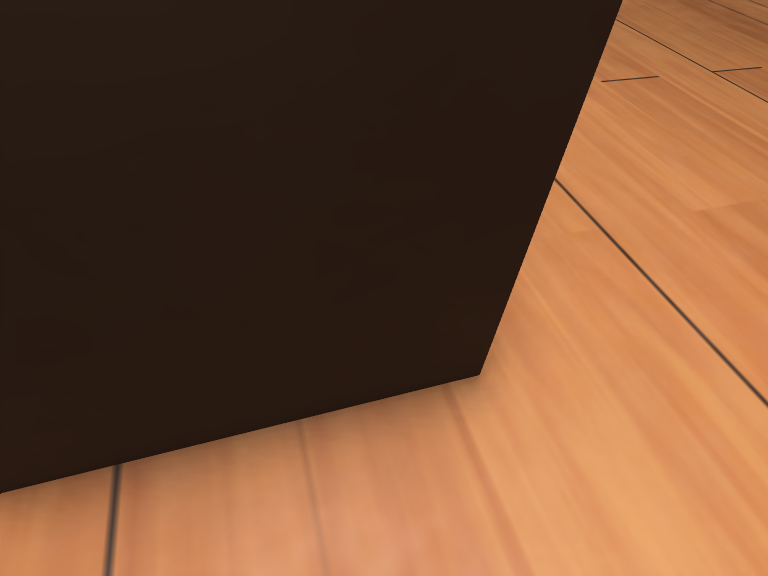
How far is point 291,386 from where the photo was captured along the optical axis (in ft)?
1.052

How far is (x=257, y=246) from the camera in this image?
0.222 m

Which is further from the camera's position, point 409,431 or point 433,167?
point 409,431

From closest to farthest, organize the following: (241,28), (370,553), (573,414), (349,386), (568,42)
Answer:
1. (241,28)
2. (568,42)
3. (370,553)
4. (349,386)
5. (573,414)

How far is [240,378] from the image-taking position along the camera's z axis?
11.65 inches

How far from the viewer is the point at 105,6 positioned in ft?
0.453

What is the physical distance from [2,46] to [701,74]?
43.63 inches

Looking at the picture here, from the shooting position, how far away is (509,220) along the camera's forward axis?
0.858ft

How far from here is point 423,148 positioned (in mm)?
209

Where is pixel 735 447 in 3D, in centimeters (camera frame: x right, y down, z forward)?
(28.1, 12.7, 36.2)

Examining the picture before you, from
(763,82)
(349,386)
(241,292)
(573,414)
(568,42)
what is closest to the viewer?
(568,42)

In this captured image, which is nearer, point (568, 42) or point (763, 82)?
point (568, 42)

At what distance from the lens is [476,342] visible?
0.352 m

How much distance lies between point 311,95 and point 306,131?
1.5 cm

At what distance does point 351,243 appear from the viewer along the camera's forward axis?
9.38 inches

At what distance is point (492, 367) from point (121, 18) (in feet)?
1.154

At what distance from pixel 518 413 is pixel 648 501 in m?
0.106

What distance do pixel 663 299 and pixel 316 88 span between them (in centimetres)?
44.1

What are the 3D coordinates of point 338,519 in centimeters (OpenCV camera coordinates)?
(-3.1, 15.9, 31.2)

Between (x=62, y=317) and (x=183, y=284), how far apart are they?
5.8cm

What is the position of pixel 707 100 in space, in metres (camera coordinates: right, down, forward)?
(0.576, -0.334, 0.808)

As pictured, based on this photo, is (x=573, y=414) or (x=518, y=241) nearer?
(x=518, y=241)

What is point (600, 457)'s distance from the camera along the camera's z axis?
1.152ft
